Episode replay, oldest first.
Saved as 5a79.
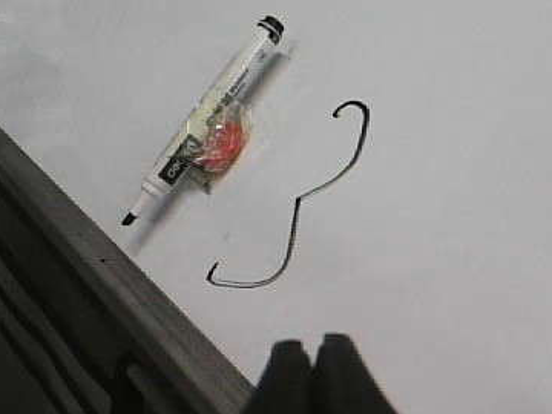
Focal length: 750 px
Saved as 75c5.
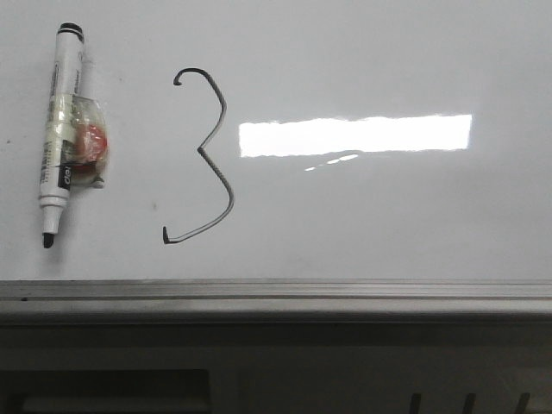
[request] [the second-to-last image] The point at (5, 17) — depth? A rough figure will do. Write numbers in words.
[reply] sixty-six centimetres
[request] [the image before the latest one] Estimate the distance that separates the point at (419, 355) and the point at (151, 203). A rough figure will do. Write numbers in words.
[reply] nineteen centimetres
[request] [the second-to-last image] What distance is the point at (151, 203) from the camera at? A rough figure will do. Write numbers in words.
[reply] forty-three centimetres
